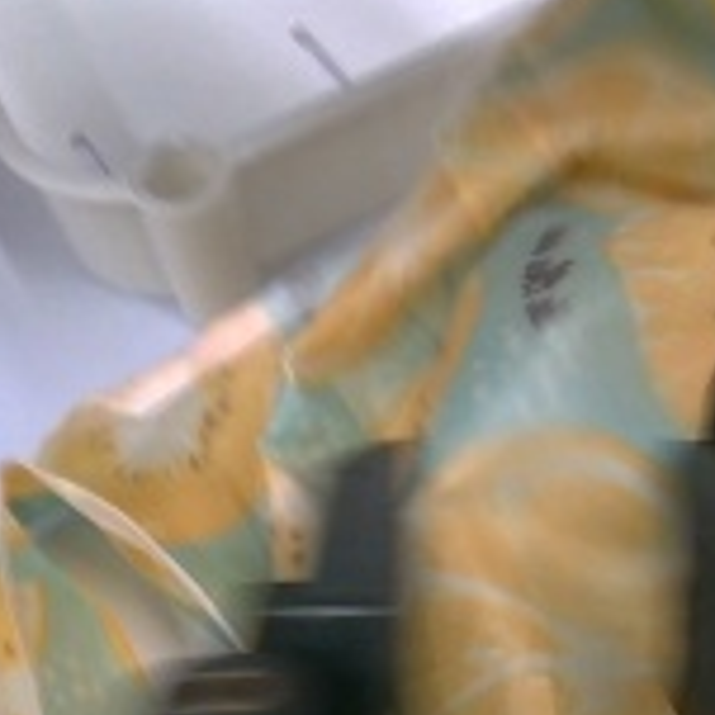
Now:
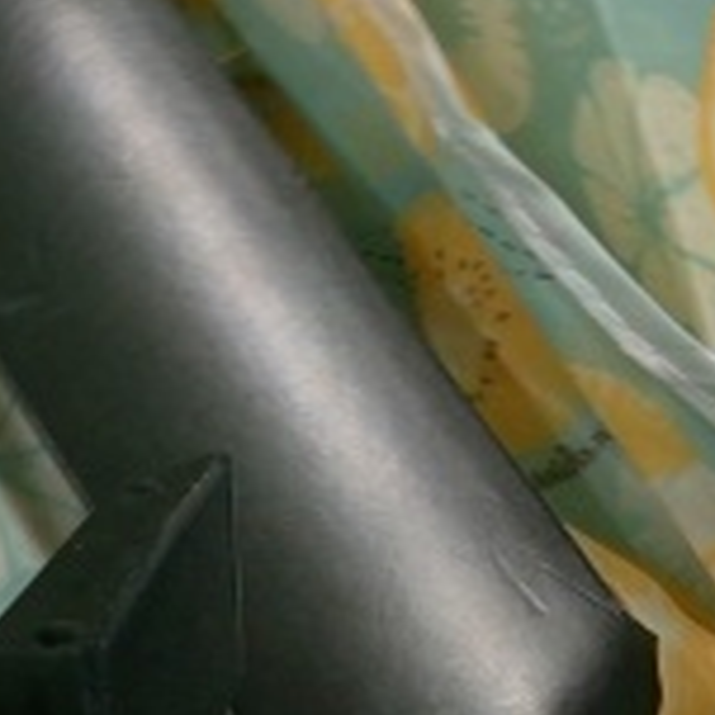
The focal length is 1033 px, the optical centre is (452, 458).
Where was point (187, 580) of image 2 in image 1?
on the gripper
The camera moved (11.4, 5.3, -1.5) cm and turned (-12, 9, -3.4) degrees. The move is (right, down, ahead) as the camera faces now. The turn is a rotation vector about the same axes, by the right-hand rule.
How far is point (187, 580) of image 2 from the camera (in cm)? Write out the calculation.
Match in image 1: it moves with the camera, so can't triangulate
Estimated depth ≈ 8.4 cm
